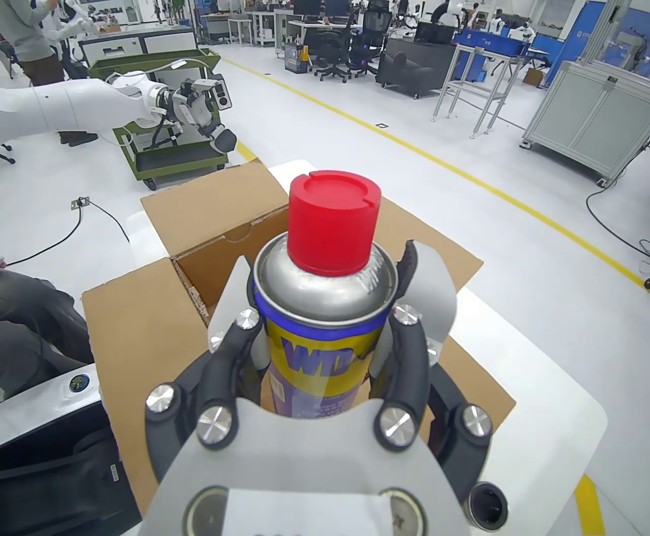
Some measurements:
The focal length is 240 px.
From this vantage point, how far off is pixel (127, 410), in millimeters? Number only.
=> 227
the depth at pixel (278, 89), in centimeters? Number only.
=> 369.3
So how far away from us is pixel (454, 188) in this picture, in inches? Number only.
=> 79.7
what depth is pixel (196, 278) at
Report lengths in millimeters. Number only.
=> 421
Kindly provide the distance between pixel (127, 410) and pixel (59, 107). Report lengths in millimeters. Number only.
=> 541
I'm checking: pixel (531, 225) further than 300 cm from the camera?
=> No.
